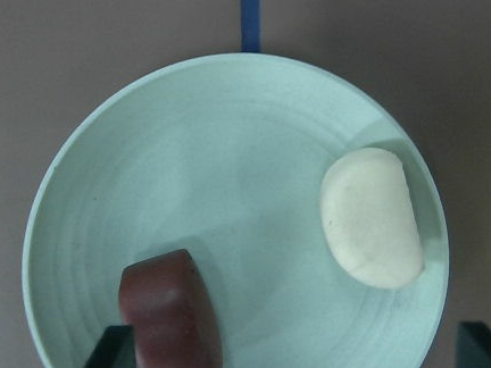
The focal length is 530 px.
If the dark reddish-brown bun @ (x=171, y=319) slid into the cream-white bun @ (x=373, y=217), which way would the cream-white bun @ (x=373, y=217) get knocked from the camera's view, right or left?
right

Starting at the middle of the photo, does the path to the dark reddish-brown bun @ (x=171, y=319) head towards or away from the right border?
away from

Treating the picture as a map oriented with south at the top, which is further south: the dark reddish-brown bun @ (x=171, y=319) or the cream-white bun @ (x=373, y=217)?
the cream-white bun

